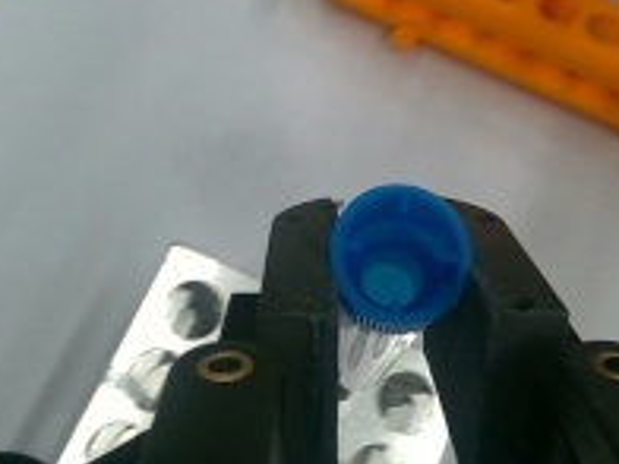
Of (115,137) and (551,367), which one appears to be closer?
(551,367)

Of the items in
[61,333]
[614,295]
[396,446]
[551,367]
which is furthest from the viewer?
[614,295]

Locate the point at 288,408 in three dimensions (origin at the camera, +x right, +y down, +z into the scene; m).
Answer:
(-0.002, 0.020, 0.080)

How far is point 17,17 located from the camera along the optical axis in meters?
0.324

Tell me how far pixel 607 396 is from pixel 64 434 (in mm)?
242

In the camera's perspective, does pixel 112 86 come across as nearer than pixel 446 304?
No

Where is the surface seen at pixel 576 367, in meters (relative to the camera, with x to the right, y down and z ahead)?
(0.029, 0.015, 0.074)

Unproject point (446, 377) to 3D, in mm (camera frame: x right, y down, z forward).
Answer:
(19, 20, 96)

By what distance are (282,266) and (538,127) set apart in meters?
0.268

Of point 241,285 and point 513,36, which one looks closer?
point 241,285

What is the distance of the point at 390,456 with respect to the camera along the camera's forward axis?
0.666 feet

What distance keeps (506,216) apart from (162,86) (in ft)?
0.556

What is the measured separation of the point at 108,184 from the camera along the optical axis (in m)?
0.301

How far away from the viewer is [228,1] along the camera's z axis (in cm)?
33.6

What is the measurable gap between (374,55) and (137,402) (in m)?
0.205

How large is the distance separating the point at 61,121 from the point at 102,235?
0.191 ft

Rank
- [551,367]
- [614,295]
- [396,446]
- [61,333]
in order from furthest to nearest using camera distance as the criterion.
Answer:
[614,295]
[61,333]
[396,446]
[551,367]

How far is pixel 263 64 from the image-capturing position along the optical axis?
1.069 feet

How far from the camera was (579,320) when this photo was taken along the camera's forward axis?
29.8 centimetres

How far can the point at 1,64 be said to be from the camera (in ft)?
1.034

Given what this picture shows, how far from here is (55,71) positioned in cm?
31.6

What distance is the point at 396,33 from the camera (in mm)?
319
